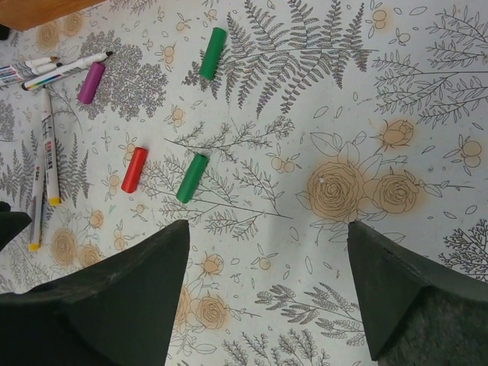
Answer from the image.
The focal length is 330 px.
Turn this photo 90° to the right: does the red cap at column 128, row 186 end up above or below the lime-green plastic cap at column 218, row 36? above
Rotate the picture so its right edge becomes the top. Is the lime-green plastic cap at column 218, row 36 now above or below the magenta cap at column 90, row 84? above
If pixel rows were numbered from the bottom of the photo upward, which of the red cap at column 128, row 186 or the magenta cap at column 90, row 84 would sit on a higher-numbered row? the magenta cap
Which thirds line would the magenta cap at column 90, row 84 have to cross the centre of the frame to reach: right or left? right
